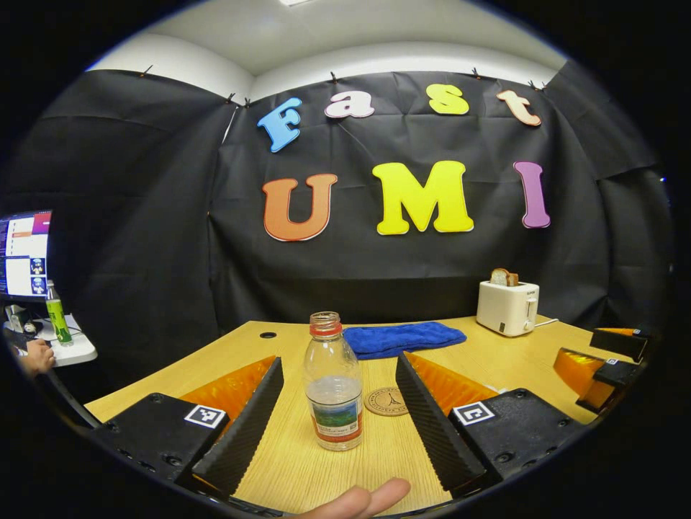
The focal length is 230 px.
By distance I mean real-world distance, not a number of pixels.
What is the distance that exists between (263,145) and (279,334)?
0.86 metres

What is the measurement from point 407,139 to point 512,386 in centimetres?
89.0

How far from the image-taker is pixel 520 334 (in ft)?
1.55

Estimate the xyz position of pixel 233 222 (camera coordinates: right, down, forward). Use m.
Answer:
(-0.422, -0.161, 0.788)

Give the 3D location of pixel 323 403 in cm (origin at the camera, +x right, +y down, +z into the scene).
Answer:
(-2.0, 15.0, 17.3)

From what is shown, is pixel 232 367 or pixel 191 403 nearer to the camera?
pixel 191 403

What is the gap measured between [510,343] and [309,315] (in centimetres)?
64.7

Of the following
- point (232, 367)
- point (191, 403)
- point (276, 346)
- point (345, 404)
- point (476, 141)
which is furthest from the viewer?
point (476, 141)

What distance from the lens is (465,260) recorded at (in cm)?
67.8

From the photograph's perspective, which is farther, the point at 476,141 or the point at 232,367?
the point at 476,141

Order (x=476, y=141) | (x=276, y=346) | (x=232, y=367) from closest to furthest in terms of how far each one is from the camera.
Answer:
(x=232, y=367)
(x=276, y=346)
(x=476, y=141)

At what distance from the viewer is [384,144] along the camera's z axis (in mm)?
742

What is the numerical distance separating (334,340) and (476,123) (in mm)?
1027

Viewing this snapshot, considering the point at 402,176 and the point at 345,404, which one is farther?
the point at 402,176

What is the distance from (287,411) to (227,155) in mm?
1053

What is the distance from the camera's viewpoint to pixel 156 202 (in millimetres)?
583

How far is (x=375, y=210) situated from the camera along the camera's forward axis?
741 millimetres

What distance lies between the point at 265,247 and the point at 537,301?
89.4 centimetres

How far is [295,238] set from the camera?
77.2 cm

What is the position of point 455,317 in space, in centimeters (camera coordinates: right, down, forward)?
(38.8, 22.8, 71.7)

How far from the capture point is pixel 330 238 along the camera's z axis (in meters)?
0.76

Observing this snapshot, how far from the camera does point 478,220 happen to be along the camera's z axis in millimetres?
673

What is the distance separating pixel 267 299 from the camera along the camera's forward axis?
2.600ft
